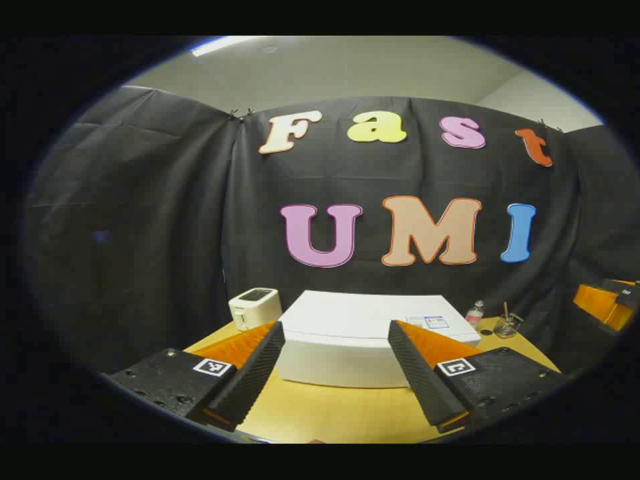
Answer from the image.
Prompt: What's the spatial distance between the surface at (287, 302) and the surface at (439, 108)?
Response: They're about 115.9 centimetres apart.

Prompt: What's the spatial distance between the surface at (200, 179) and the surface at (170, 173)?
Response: They're about 16.0 centimetres apart.

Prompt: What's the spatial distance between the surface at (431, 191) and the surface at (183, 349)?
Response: They're about 124.8 centimetres apart.

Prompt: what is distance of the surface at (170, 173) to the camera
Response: Maybe 64.2 centimetres.

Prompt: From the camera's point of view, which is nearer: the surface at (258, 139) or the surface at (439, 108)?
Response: The surface at (439, 108) is closest.

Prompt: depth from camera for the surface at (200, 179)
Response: Roughly 78.8 centimetres from the viewpoint.

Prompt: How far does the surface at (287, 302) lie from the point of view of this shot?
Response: Maybe 86.8 centimetres.

